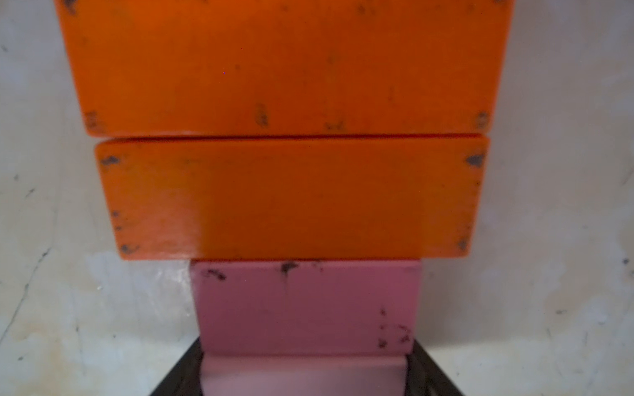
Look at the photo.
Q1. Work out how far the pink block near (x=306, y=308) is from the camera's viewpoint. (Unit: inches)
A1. 2.9 in

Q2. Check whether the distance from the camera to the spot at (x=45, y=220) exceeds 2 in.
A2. yes

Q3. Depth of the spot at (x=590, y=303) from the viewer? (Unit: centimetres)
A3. 10.1 cm

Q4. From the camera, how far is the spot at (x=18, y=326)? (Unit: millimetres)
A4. 90 mm

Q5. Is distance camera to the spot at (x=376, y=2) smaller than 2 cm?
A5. no

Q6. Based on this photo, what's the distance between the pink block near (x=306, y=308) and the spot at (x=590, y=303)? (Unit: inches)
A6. 3.9 in

